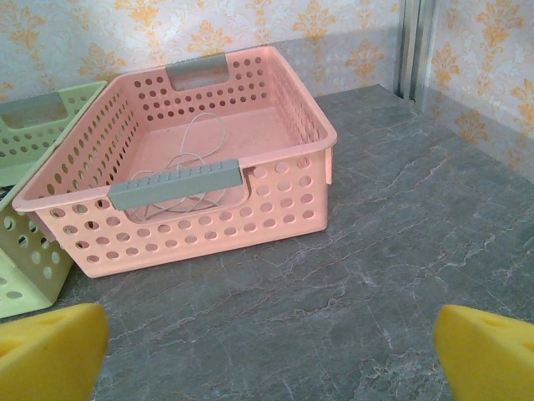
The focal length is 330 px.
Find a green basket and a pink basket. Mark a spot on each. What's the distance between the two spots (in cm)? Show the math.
Green basket: at (34, 263), depth ≈ 21.8 cm
Pink basket: at (280, 139), depth ≈ 38.4 cm
Offset across the image ≈ 20.5 cm
Depth offset = 38.4 - 21.8 = 16.6 cm
Straight-line distance = √(offset across the image² + depth offset²) = √(20.5² + 16.6²) = 26.4 cm
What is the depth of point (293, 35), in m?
0.443
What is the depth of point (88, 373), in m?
0.086
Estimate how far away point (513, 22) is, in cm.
32.3
